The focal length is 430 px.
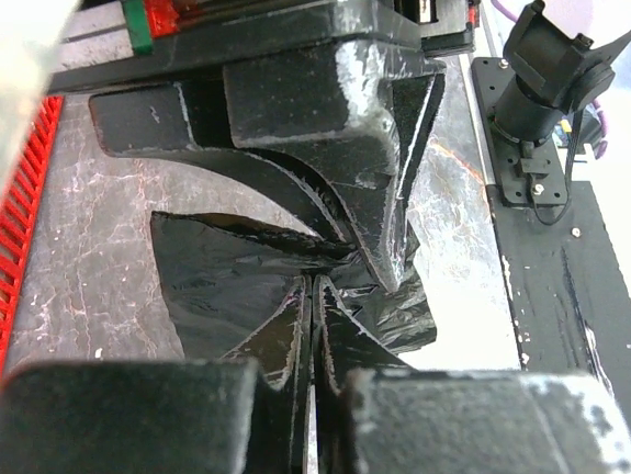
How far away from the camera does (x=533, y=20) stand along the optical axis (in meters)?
0.342

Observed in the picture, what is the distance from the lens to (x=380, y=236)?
12.2 centimetres

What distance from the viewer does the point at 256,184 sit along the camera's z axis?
0.351 ft

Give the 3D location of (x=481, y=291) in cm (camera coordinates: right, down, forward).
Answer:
(15.1, 4.9, 38.9)

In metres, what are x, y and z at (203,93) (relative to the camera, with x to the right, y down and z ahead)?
(-0.018, -0.023, 0.069)

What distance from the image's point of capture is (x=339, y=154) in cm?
8.3

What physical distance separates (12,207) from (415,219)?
13.74 inches

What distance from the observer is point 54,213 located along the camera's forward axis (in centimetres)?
40.1

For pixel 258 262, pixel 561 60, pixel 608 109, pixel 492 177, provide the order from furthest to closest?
pixel 608 109 > pixel 492 177 > pixel 561 60 > pixel 258 262

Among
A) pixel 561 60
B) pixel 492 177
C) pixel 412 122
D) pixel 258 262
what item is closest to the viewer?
pixel 412 122

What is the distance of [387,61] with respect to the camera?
6.0 centimetres

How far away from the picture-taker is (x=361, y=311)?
0.169 m

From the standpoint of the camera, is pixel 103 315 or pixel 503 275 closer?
pixel 103 315

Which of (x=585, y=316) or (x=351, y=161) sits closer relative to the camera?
(x=351, y=161)

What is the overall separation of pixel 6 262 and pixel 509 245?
435 millimetres

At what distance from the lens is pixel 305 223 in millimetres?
125

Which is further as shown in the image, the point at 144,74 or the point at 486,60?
the point at 486,60

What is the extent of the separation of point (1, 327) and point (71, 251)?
0.083 meters

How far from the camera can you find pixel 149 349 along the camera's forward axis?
353mm

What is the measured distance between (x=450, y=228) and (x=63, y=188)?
376 millimetres

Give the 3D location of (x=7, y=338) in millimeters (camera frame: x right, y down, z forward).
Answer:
(-242, 80, 337)

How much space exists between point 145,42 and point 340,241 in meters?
0.083

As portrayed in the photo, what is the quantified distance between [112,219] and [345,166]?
369 millimetres
